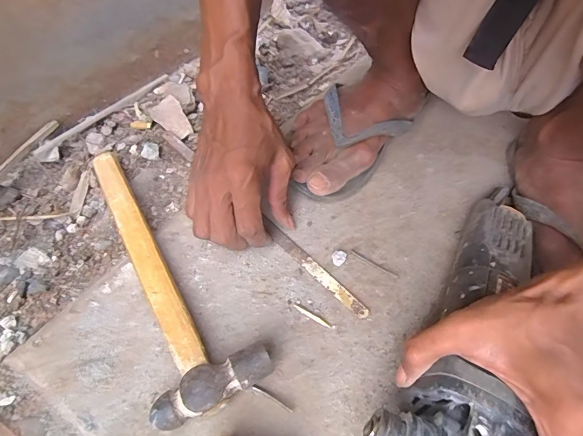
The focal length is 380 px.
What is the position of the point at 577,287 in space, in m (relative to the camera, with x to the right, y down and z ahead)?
(0.176, 0.043, 0.231)

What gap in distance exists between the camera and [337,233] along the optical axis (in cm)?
38.0

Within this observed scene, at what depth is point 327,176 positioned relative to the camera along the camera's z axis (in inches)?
15.18

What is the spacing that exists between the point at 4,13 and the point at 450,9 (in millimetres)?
370

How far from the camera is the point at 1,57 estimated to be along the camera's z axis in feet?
1.161

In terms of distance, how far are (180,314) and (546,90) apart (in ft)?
1.176

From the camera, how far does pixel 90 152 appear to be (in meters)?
0.439

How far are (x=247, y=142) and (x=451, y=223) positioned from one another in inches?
9.02

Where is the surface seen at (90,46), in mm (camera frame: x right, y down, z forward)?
(-219, -188, 419)

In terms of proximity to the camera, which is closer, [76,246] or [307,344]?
[307,344]

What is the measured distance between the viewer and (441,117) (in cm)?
48.4

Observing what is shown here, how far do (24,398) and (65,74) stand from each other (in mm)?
318

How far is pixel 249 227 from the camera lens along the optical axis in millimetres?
318

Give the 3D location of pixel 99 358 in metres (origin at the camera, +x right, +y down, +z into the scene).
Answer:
(-0.149, 0.109, 0.299)

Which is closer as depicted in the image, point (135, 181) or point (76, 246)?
point (76, 246)

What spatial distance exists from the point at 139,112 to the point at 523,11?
0.414 metres

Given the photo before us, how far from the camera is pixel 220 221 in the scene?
32.3 centimetres

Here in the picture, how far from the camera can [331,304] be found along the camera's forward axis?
1.095ft

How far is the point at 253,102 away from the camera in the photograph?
325mm

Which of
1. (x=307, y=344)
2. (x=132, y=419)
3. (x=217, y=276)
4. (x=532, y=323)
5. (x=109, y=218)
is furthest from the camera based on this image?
(x=109, y=218)

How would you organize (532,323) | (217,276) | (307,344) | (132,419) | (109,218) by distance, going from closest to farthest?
(532,323)
(132,419)
(307,344)
(217,276)
(109,218)

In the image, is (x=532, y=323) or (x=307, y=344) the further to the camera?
(x=307, y=344)

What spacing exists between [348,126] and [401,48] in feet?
0.298
